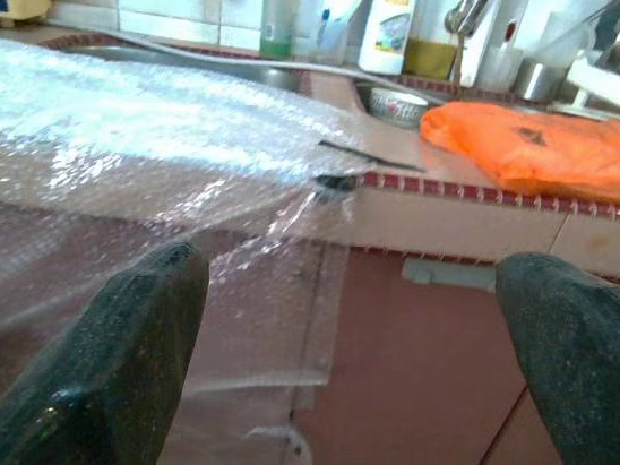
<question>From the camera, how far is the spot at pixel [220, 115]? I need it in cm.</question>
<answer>42.8cm</answer>
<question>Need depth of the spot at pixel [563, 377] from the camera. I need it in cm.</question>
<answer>7.7cm</answer>
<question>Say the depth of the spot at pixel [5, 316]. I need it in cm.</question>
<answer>51.1cm</answer>
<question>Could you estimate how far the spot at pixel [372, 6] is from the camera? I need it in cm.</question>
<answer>80.1cm</answer>
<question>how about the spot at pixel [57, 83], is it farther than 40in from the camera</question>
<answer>no</answer>
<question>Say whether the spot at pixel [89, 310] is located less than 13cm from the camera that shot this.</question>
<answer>yes</answer>
